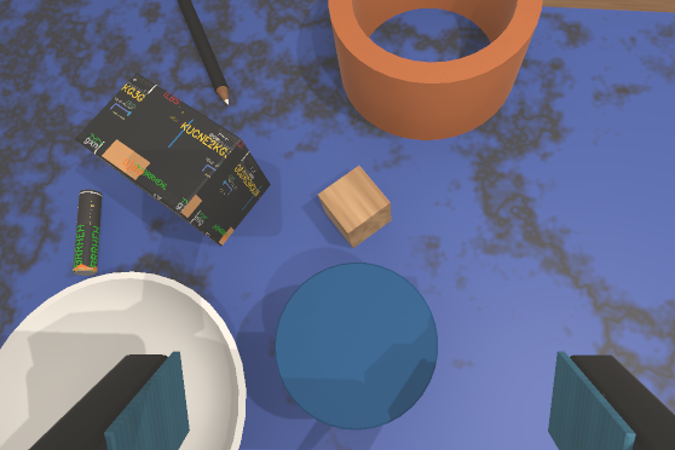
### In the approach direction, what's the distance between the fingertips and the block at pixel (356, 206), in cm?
11.7

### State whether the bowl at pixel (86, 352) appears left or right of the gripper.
left

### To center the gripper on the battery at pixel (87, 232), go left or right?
left

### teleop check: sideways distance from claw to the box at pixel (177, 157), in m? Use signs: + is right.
-0.081

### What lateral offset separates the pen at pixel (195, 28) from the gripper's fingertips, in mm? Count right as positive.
-101

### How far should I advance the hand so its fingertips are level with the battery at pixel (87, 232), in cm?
13.4

